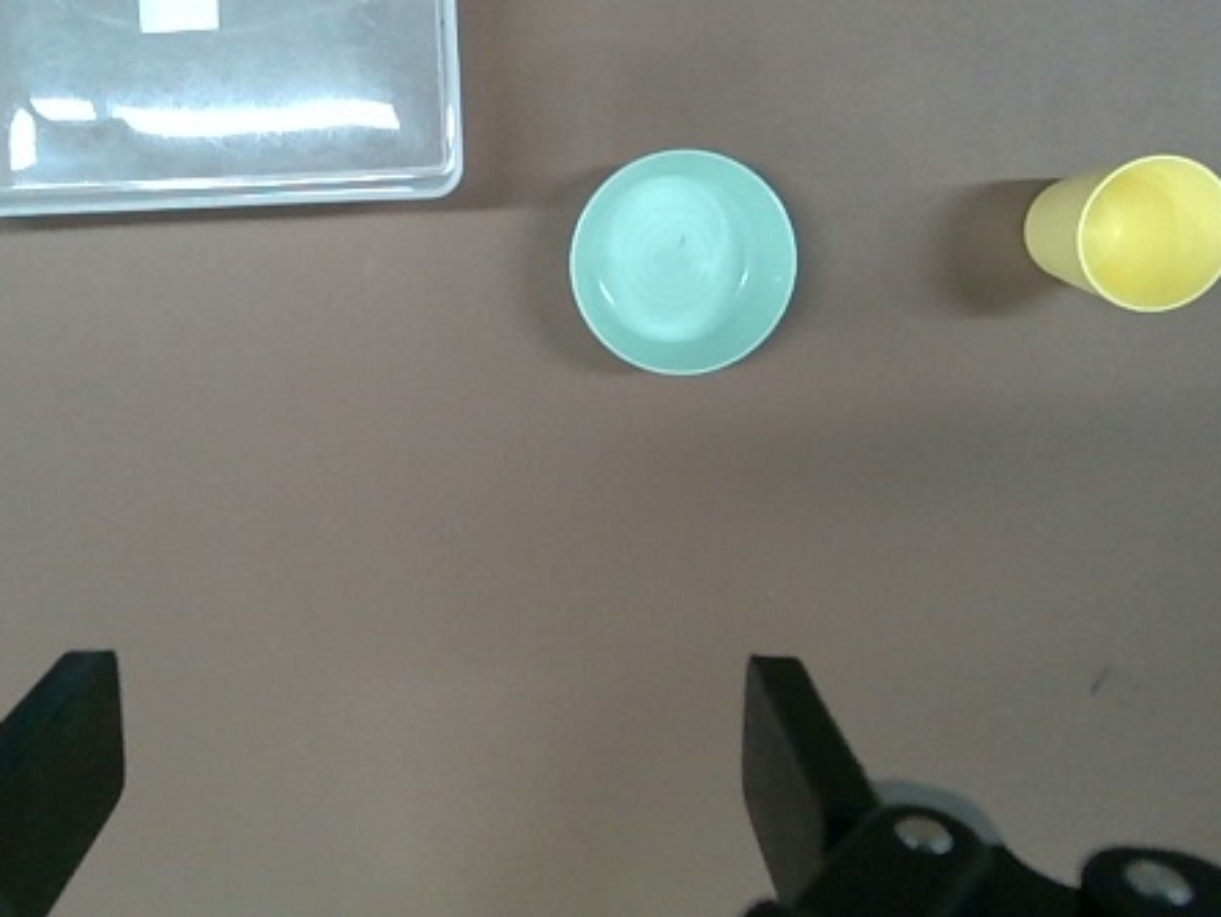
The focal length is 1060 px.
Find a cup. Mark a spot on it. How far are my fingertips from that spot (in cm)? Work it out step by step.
Where the fingertips would meet: pixel (432, 719), depth ≈ 16.4 cm
Cup: pixel (1142, 231), depth ≈ 54.8 cm
Ahead = object depth - fingertip depth = 54.8 - 16.4 = 38.4 cm
Right of the fingertips ≈ 34.6 cm
Down from the fingertips ≈ -10.8 cm
Total distance = √(ahead² + right² + down²) = √(38.4² + 34.6² + (-10.8)²) = 52.8 cm
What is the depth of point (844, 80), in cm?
59.3
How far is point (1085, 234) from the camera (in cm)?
51.9
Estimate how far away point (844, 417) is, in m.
0.615
